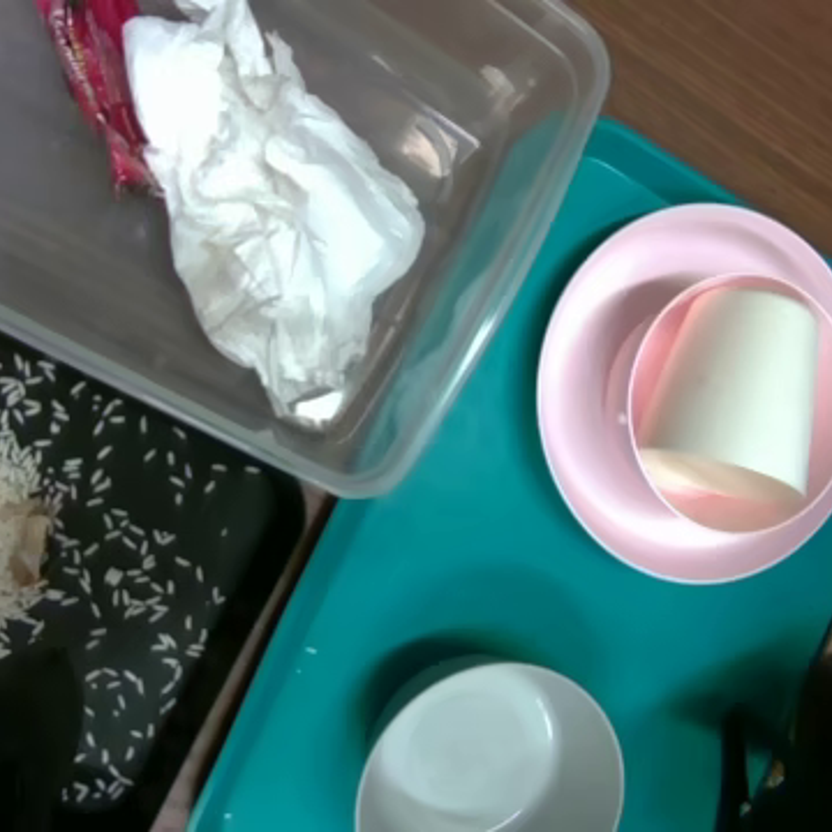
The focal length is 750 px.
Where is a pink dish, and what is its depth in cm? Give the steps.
Location: (694, 243)
Edges: (704, 206), (704, 581)
Size in the image = 581 - 206 = 375 px
True size ≈ 18.7 cm
Distance = focal length × true size / size in the image = 750 × 18.7 / 375 = 37.4 cm
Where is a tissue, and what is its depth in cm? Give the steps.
Location: (296, 223)
Edges: (124, 47), (369, 334)
Size in the image = √((369 - 124)² + (334 - 47)²) = 377 px
True size ≈ 14.1 cm
Distance = focal length × true size / size in the image = 750 × 14.1 / 377 = 28.1 cm
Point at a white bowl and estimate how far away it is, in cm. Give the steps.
Location: (493, 759)
Edges: (375, 747), (618, 747)
Size in the image = 618 - 375 = 243 px
True size ≈ 11.5 cm
Distance = focal length × true size / size in the image = 750 × 11.5 / 243 = 35.5 cm
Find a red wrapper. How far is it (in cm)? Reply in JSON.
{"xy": [86, 61], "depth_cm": 27.6}
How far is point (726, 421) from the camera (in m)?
0.313
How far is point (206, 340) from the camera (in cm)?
32.6
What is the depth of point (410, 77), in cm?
34.2
